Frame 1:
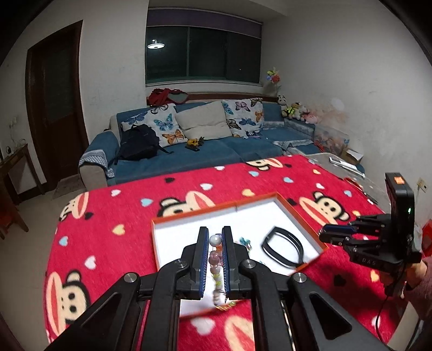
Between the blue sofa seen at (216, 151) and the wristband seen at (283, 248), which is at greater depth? the blue sofa
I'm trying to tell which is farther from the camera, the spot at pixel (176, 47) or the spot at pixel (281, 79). the spot at pixel (281, 79)
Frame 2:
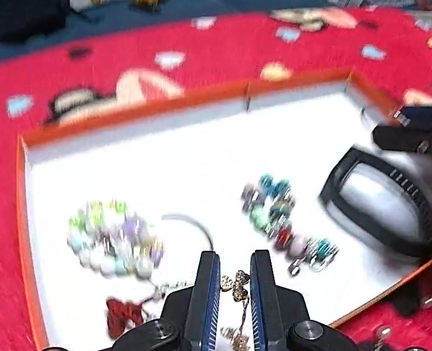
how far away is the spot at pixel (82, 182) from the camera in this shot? 0.24 meters
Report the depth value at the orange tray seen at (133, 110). 0.25 meters
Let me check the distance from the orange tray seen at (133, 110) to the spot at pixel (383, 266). 0.20 meters
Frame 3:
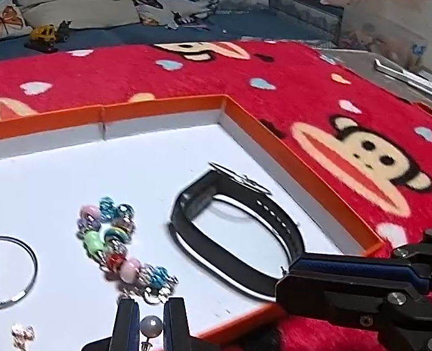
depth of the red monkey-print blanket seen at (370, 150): 0.39 meters
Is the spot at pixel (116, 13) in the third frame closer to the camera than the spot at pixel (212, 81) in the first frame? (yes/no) yes
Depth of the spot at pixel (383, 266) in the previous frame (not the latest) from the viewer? 0.20 meters
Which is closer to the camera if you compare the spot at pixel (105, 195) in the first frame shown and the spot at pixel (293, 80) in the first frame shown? the spot at pixel (105, 195) in the first frame shown
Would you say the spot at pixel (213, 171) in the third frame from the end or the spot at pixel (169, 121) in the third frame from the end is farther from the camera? the spot at pixel (169, 121) in the third frame from the end
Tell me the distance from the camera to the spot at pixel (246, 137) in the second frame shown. 0.28 meters
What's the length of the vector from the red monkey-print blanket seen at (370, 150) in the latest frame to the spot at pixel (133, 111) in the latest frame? 0.25 meters
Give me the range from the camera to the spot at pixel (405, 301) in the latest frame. 0.12 meters
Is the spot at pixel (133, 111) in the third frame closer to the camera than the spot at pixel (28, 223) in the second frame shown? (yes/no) no
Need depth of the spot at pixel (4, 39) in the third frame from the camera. 1.30 meters
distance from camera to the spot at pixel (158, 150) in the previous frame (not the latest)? 0.26 meters
